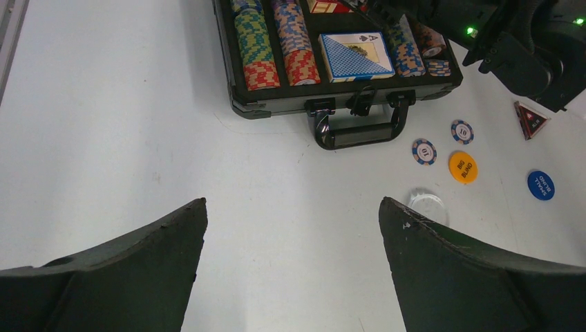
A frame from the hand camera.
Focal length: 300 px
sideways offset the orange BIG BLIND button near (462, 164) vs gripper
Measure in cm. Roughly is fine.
Probably 26 cm to the right.
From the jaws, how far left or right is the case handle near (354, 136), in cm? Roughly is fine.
8 cm to the right or so.
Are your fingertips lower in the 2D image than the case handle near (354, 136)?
Yes.
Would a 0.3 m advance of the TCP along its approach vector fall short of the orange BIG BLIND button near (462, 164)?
No
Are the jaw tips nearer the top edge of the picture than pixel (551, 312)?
Yes.
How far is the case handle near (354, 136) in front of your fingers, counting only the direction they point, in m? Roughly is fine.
It's 0.21 m.
